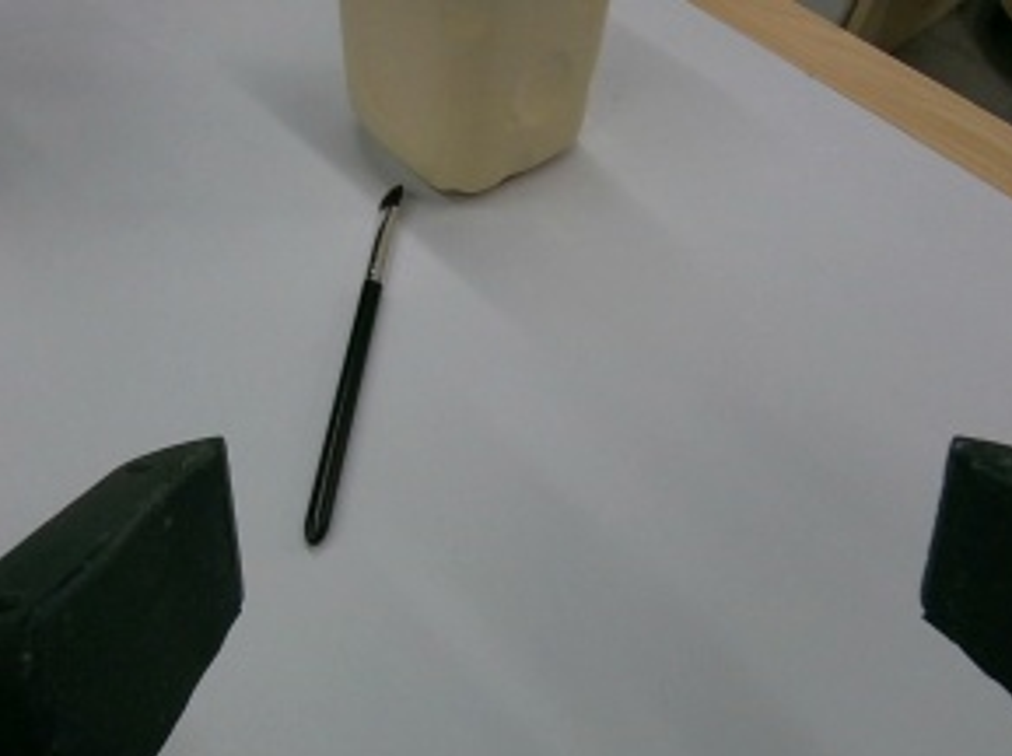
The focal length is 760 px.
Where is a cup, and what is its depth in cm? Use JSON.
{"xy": [474, 89], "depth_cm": 26.4}
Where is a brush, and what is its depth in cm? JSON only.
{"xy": [351, 376], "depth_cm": 25.6}
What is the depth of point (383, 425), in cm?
25.1
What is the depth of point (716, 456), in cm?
25.7
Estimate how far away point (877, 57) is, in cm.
43.6
